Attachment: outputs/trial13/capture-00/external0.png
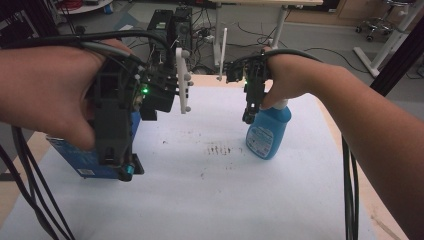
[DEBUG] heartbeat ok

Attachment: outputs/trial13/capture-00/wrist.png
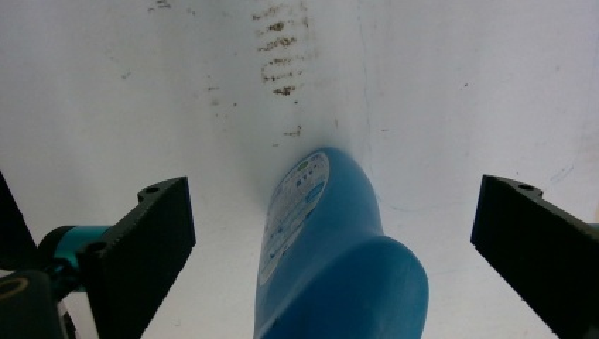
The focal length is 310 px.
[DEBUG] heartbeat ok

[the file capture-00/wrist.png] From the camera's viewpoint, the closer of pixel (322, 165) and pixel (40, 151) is pixel (322, 165).
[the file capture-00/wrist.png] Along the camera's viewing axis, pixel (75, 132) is two hundred thirty-seven millimetres out.
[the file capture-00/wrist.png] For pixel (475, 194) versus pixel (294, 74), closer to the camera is pixel (294, 74).
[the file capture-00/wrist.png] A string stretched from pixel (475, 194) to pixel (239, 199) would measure two hundred two millimetres.
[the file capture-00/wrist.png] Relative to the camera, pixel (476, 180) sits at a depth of two hundred fifty-nine millimetres.
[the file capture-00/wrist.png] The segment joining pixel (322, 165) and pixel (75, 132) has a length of one hundred ninety-four millimetres.
